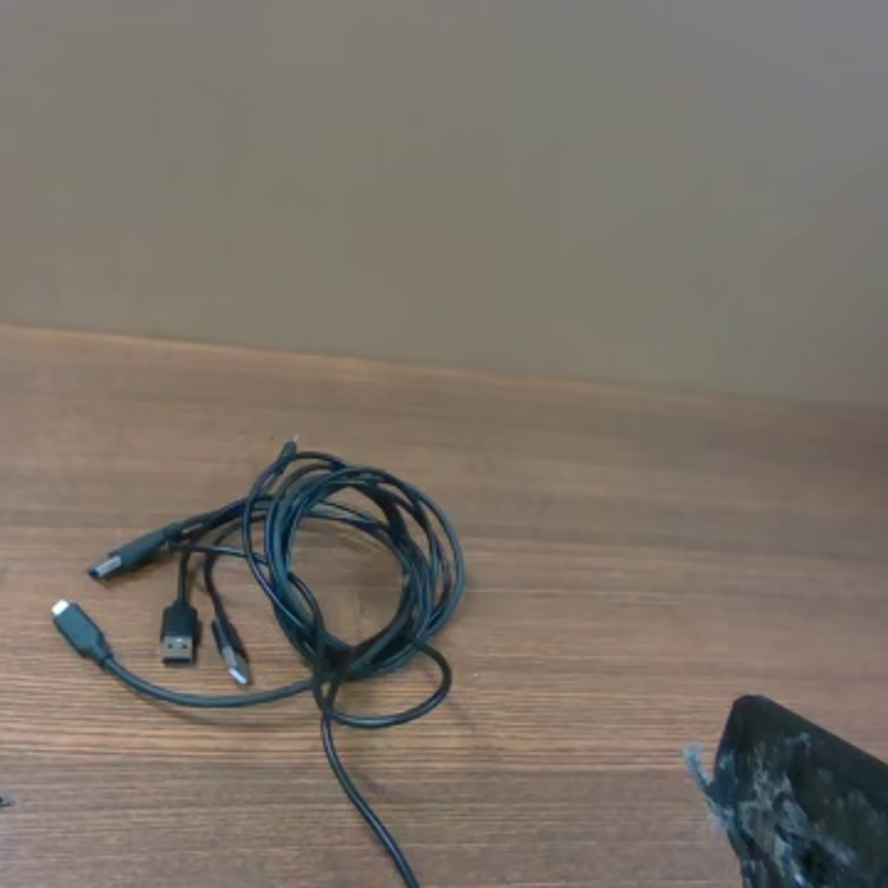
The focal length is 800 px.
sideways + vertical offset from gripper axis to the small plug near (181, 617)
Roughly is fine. Left by 72 mm; down by 145 mm
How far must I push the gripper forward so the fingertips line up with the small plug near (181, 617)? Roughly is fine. 205 mm
